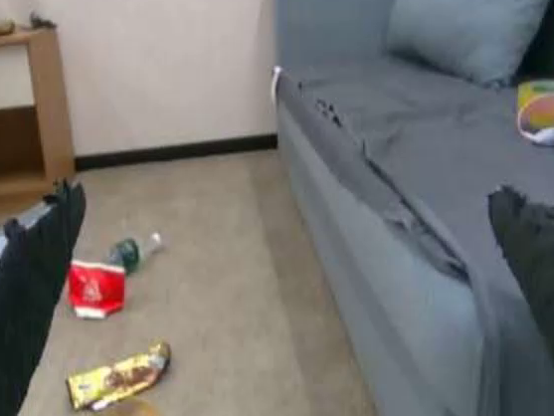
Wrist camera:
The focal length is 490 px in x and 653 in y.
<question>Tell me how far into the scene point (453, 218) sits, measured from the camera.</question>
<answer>approximately 621 millimetres</answer>
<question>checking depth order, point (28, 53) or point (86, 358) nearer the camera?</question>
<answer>point (86, 358)</answer>
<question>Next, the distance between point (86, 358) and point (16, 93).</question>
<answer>approximately 839 millimetres</answer>
